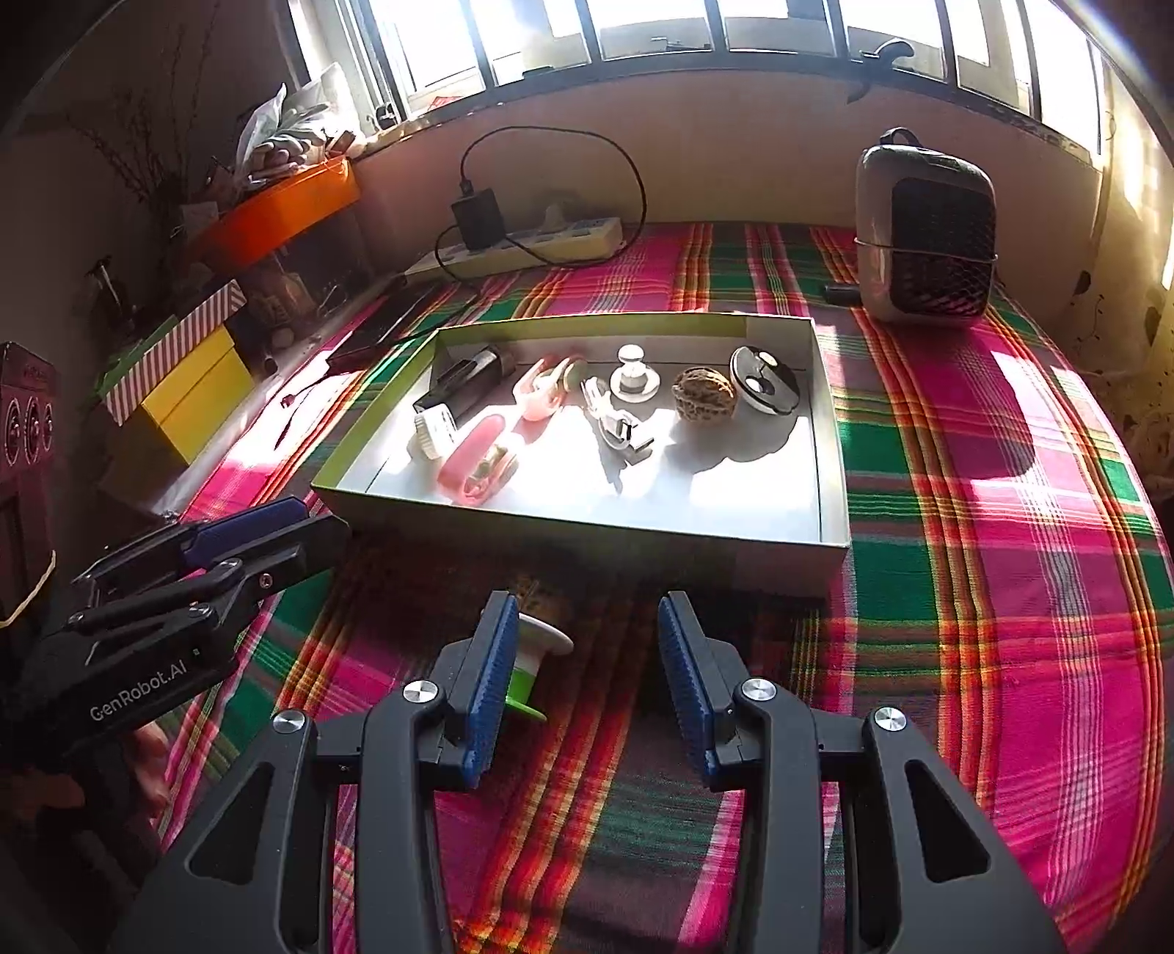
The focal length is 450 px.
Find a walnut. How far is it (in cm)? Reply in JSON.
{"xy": [705, 395], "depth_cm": 20.4}
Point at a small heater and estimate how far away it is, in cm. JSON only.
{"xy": [927, 235], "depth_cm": 19.2}
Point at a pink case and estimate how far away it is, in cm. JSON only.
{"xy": [478, 459], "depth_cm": 20.7}
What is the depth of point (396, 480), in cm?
24.4
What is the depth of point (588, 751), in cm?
13.4
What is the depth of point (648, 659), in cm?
15.3
